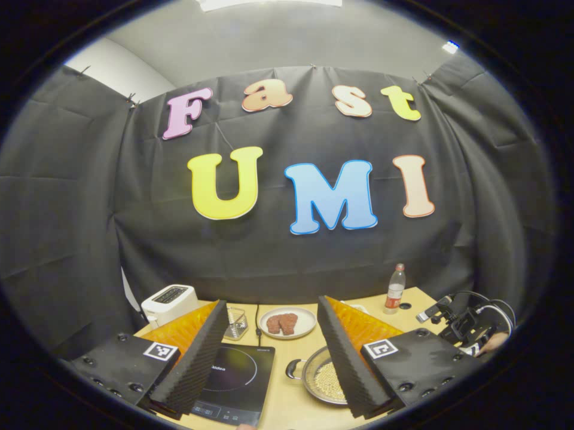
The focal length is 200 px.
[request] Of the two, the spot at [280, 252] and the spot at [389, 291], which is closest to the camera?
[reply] The spot at [389, 291]
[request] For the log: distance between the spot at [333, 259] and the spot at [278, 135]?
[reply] Around 66.4cm
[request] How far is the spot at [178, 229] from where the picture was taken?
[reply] Around 76.6cm
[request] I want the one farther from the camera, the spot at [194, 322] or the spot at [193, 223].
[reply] The spot at [193, 223]
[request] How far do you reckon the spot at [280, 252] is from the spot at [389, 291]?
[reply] Around 46.3cm
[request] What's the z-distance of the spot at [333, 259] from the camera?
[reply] Around 73.2cm
